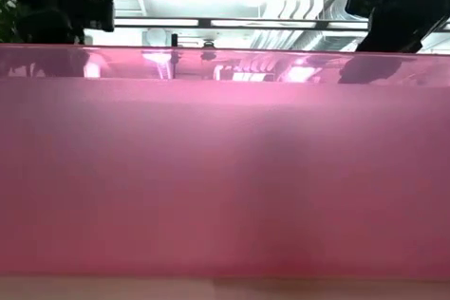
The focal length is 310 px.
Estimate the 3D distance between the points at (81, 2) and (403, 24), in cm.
38.0
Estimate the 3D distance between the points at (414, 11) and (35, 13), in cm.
39.0
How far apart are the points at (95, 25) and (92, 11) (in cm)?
3.1
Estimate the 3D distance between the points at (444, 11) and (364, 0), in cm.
11.3
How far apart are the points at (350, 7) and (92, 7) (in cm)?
34.9
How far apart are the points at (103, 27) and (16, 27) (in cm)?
13.5
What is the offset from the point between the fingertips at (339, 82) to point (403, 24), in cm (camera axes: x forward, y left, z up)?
-7.2, -3.4, 5.0
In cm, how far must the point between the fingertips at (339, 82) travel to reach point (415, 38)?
9.5
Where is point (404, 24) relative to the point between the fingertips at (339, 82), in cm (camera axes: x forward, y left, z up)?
-7.3, -3.6, 5.0
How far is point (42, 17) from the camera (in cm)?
32.8
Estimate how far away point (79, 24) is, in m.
0.43
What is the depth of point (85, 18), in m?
0.40
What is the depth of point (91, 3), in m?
0.40
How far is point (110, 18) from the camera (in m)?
0.41
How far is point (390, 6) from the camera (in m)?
0.38
